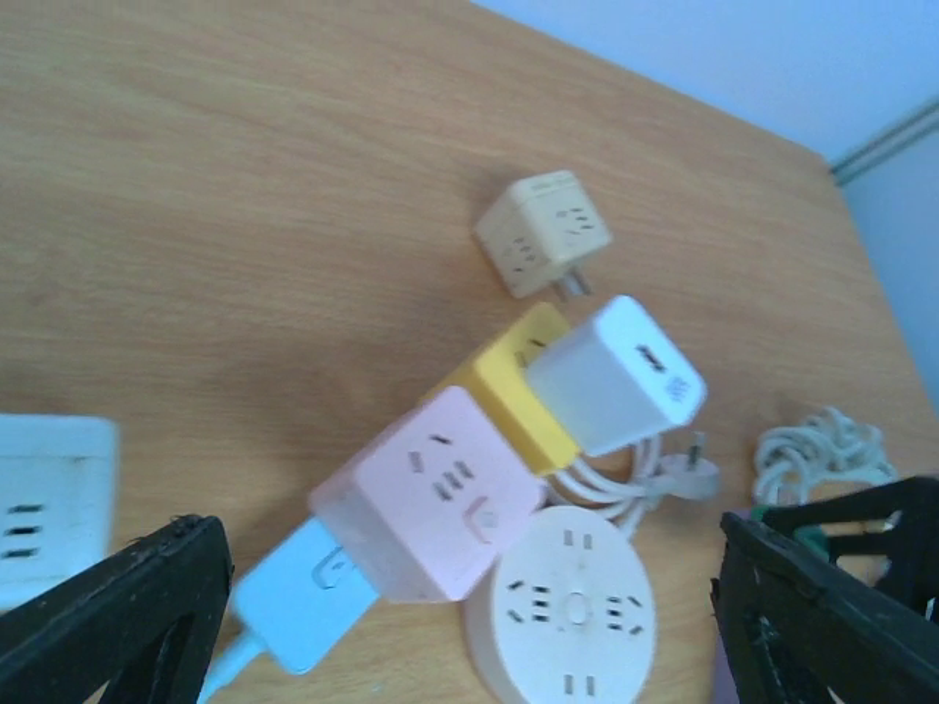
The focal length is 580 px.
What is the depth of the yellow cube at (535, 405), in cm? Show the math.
Real size ≈ 5.9 cm
Opposite edges: (485, 347), (577, 453)
Apparent size = √((577 − 485)² + (453 − 347)²) = 140 px
Distance = focal length × real size ÷ apparent size = 580 × 5.9 ÷ 140 = 24.4 cm
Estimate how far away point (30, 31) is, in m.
0.290
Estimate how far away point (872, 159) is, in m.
0.735
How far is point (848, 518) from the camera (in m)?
0.254
